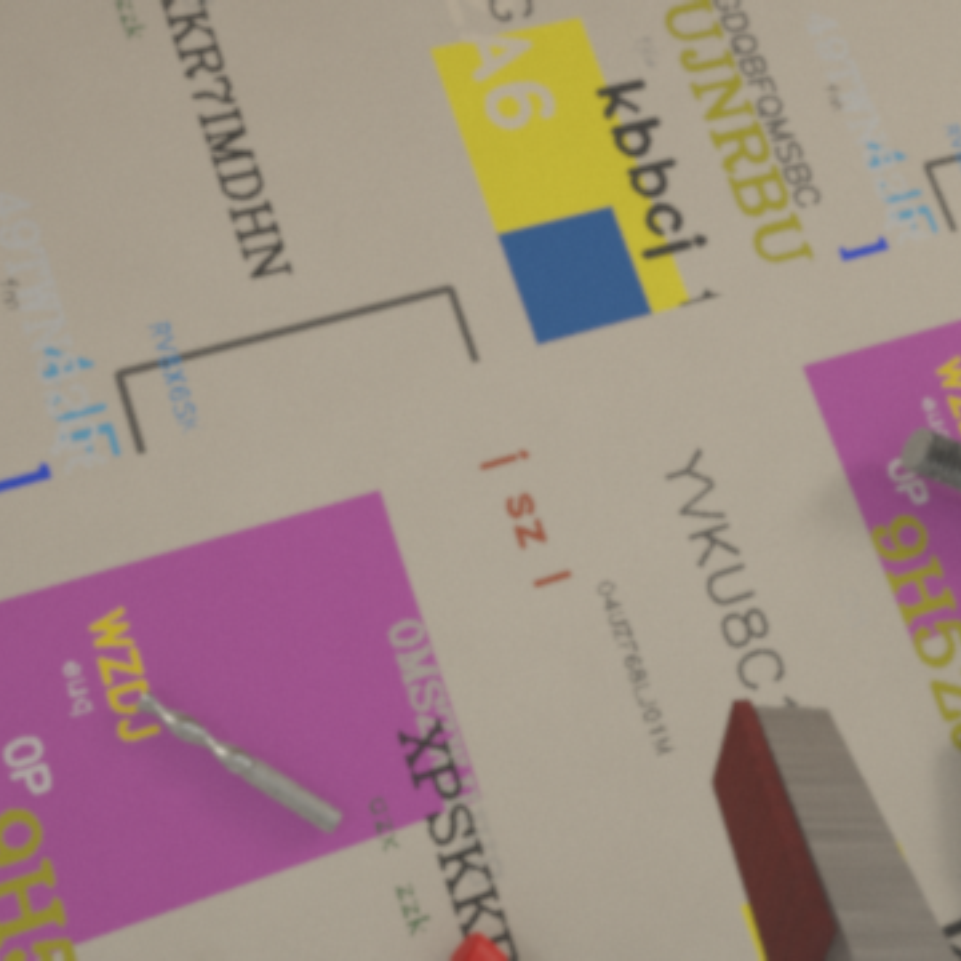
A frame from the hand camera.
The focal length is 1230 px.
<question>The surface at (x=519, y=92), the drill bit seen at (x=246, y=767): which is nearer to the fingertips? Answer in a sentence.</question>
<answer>Out of the surface at (x=519, y=92) and the drill bit seen at (x=246, y=767), the TCP is closer to the drill bit seen at (x=246, y=767).</answer>
